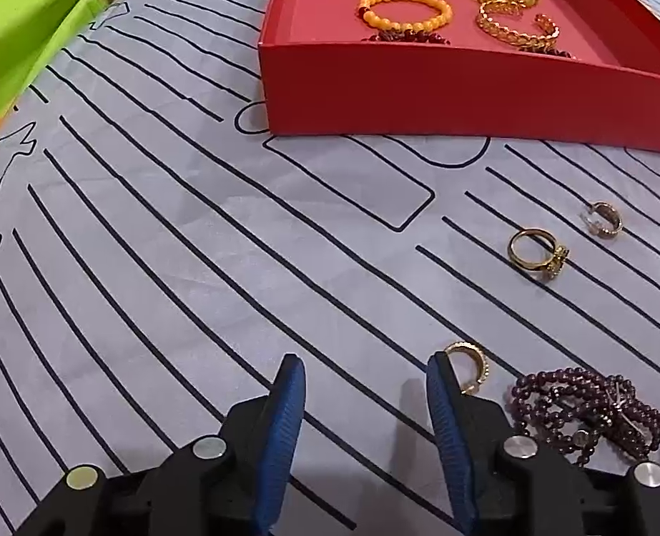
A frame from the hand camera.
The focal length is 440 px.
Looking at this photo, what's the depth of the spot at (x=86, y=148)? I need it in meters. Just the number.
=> 0.195
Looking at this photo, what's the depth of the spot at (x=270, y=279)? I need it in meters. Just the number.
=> 0.158
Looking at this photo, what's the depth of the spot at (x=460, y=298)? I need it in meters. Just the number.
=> 0.153
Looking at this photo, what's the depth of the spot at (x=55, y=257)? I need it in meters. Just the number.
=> 0.162
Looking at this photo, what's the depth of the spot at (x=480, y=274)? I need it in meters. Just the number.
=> 0.158
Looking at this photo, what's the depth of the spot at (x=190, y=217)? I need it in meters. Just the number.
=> 0.172
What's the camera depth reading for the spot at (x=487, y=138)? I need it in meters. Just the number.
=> 0.192
